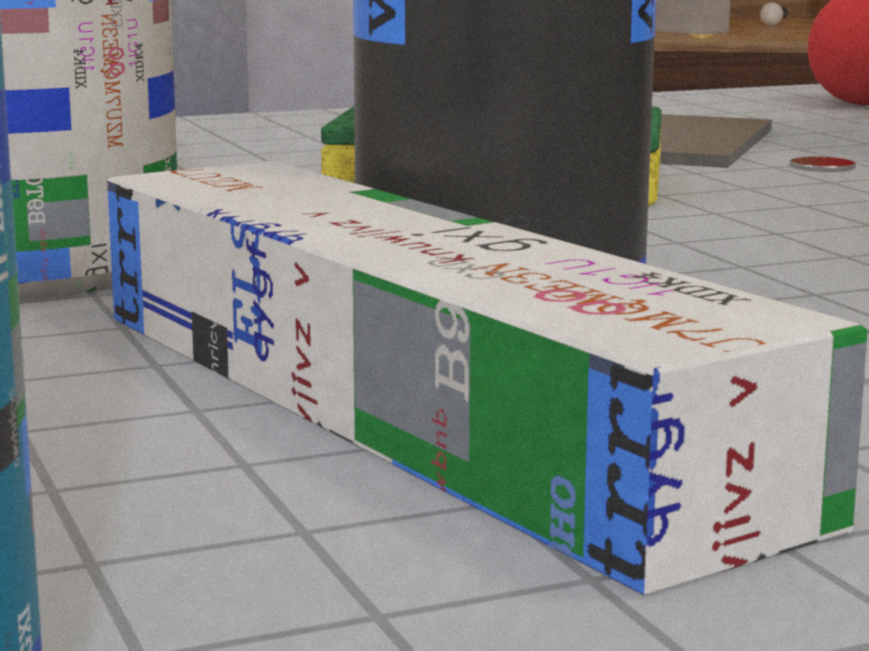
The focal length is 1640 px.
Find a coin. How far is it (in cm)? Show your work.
Position in the image: (822, 164)
Edges: (789, 164), (855, 164)
Apparent span = 855 - 789 = 66 px
Real span ~ 2.5 cm
Depth = focal length * real span / apparent span = 1640 * 2.5 / 66 = 62.1 cm
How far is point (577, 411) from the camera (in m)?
0.25
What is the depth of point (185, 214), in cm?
35.6
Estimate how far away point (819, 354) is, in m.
0.25
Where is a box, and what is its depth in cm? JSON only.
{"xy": [507, 364], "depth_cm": 26.4}
